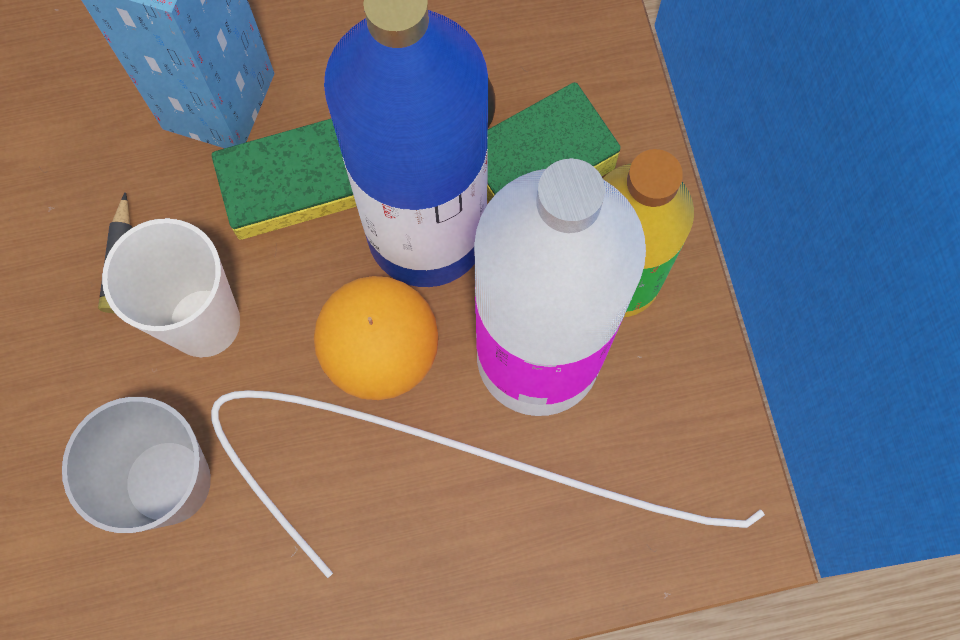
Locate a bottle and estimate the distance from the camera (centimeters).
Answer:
(552, 284), 55.3 centimeters

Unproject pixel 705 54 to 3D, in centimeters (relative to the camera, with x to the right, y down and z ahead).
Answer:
(28.8, -33.9, 146.3)

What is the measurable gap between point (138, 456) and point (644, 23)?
0.494m

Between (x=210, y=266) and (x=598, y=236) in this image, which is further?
(x=210, y=266)

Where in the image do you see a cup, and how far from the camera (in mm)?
(172, 287), 797 mm

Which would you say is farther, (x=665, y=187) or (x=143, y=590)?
(x=143, y=590)

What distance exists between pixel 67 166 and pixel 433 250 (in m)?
0.302

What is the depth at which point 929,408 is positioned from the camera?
103.5cm

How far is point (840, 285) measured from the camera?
1181 mm

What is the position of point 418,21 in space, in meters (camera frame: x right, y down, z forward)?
(-0.029, -0.139, 0.534)

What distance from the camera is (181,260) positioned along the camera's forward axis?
771 millimetres

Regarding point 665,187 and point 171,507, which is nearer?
point 665,187

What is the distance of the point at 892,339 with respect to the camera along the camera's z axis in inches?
42.59

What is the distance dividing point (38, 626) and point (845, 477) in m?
0.884

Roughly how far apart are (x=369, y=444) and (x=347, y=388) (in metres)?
0.057

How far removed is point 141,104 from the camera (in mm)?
864

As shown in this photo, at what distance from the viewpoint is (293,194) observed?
813mm

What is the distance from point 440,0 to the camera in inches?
34.93

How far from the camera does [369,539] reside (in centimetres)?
77.7
